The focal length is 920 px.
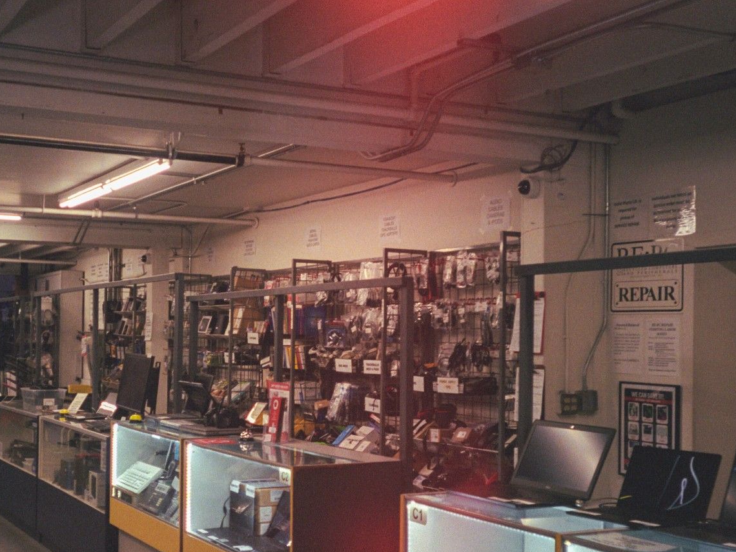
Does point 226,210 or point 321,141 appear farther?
point 226,210

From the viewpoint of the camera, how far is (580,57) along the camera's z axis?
533 centimetres

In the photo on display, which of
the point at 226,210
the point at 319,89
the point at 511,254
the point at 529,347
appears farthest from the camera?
the point at 226,210

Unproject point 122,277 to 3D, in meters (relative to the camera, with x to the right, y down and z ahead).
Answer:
(-3.59, 0.02, 13.29)

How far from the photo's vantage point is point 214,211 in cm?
1098

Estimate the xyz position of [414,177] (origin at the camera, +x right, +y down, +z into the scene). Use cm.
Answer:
(38, -81, 768)

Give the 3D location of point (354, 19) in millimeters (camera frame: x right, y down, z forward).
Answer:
(-69, -1236, 4529)

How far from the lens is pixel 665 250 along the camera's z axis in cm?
594

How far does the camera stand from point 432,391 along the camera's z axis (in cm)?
684

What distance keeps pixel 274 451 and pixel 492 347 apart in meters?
2.47

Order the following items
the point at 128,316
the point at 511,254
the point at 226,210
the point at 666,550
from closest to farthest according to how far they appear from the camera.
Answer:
1. the point at 666,550
2. the point at 511,254
3. the point at 226,210
4. the point at 128,316

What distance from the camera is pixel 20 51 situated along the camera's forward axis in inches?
186

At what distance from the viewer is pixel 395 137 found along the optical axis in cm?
621

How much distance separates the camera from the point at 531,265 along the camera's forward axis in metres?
3.58

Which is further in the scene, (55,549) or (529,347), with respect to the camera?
(55,549)

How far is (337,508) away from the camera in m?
4.13

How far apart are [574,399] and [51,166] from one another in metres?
5.14

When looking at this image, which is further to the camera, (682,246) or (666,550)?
(682,246)

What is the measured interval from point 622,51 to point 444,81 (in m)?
1.26

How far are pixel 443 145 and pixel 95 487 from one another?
130 inches

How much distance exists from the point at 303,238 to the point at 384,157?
3.76 m

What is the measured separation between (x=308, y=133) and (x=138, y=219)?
18.9 feet

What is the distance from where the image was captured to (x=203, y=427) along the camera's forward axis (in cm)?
546
